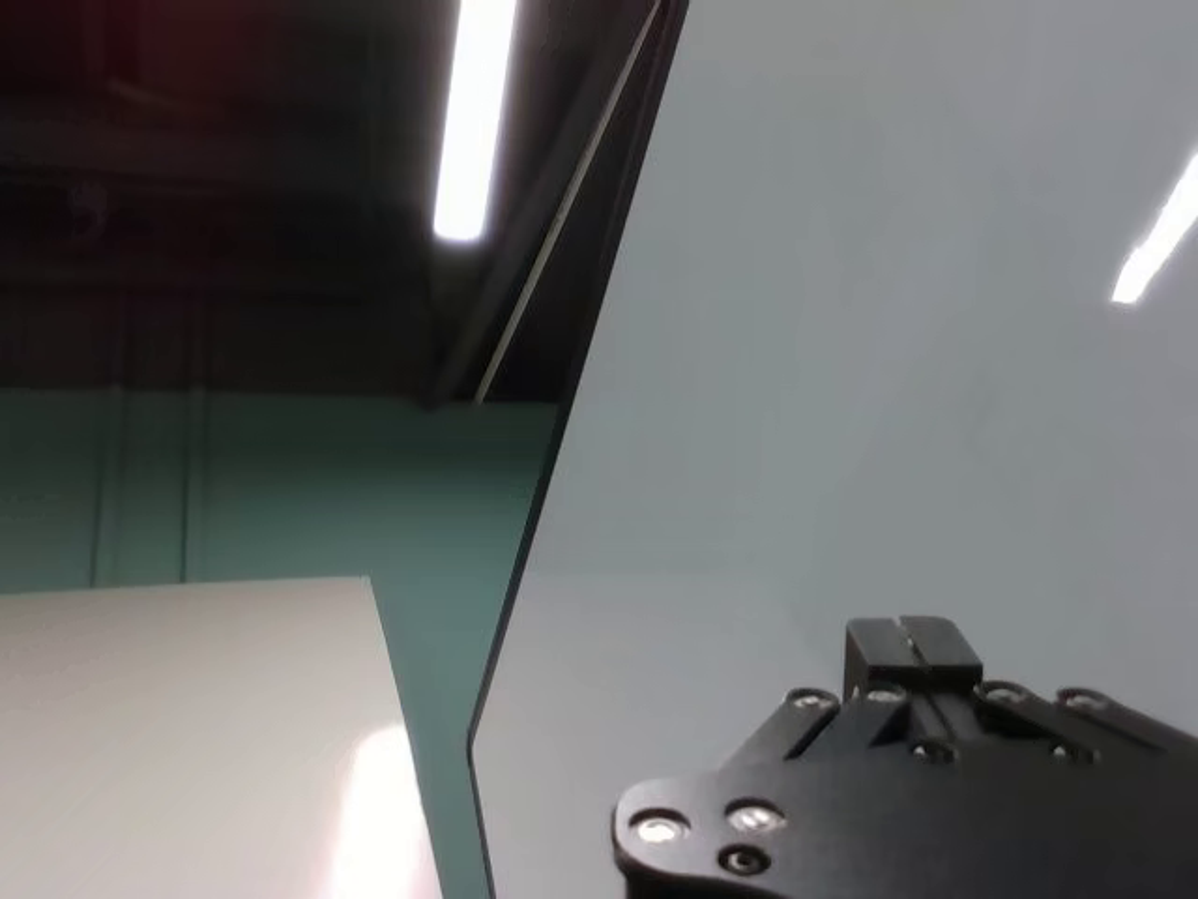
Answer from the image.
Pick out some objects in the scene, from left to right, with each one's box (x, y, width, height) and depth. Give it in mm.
1. white panel: [0, 579, 440, 320], 1498 mm
2. fluorescent ceiling light: [434, 0, 83, 242], 1720 mm
3. white panel: [475, 0, 723, 899], 384 mm

